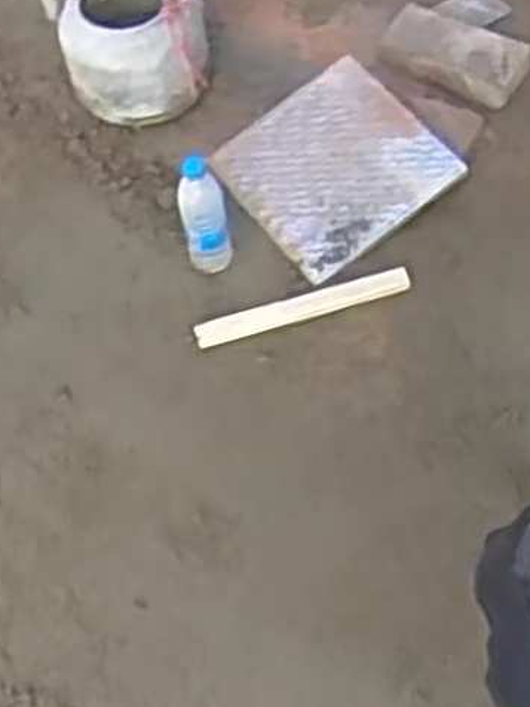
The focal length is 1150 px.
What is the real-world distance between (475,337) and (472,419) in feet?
0.417

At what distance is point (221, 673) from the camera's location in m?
1.468

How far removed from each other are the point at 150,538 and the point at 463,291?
1.875 ft

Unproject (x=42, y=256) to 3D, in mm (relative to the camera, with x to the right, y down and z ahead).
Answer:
(-342, -150, 1779)

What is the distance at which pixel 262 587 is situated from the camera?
4.965 ft

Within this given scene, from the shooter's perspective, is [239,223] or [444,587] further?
[239,223]

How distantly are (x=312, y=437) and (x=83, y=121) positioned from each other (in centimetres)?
69.7

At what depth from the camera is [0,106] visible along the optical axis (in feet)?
6.371

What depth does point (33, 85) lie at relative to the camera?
1.946 meters

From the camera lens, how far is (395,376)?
1642 millimetres

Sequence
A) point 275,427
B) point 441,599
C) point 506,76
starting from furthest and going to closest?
point 506,76 → point 275,427 → point 441,599

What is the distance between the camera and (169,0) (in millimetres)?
1747

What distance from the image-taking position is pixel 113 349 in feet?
5.551

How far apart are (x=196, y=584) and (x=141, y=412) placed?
0.884ft

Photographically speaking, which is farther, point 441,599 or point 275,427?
point 275,427

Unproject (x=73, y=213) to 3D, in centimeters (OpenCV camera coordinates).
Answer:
(-29.8, -21.9, 179.6)

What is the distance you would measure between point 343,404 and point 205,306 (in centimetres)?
25.9

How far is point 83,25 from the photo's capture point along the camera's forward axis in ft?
5.729

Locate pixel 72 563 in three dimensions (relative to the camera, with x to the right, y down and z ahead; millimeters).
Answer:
(-255, 277, 1548)

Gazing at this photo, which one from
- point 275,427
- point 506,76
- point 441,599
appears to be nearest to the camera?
point 441,599

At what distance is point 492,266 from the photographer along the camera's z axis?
5.544 feet

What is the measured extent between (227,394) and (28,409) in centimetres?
28.5

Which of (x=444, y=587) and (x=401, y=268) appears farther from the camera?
(x=401, y=268)
